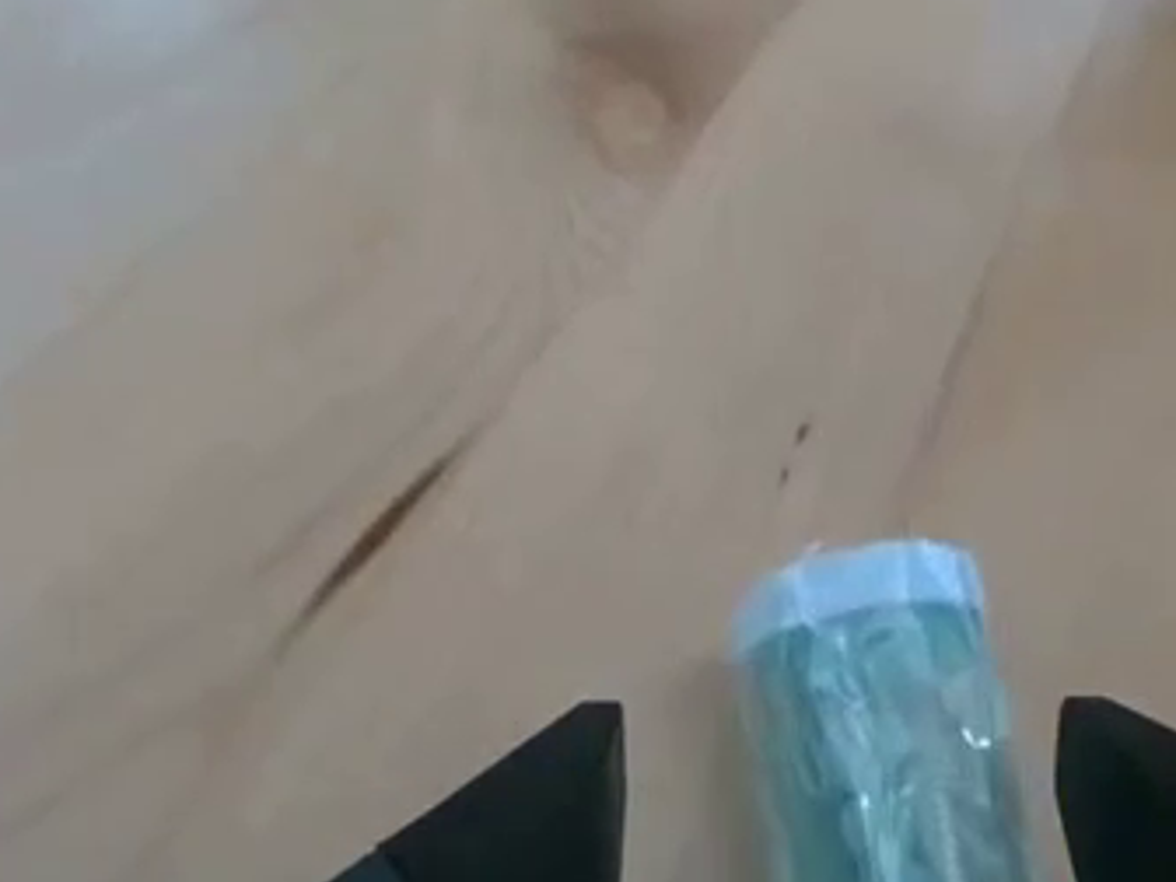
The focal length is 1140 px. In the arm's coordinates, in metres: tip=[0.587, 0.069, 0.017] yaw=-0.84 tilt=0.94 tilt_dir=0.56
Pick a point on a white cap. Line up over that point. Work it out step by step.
White cap: at (859, 593)
Spot straight below the gripper: (856, 767)
Gap right in the image ~ -0.001 m
Gap up in the image ~ 0.017 m
Image right, in the arm's axes = (cos(yaw), sin(yaw)) = (cos(-0.84), sin(-0.84)) = (0.667, -0.745)
Image up, in the arm's axes = (-sin(yaw), cos(yaw)) = (0.745, 0.667)
Move = gap right * image right + gap up * image up = -0.001 * (0.667, -0.745) + 0.017 * (0.745, 0.667) = (0.012, 0.012) m
New position = tip + move = (0.587, 0.069) + (0.012, 0.012) = (0.599, 0.081) m
Distance to move = sqrt(0.012**2 + 0.012**2) = 0.017 m
Lined up before moving (within 0.02 m)? 0.017 < 0.02, so yes
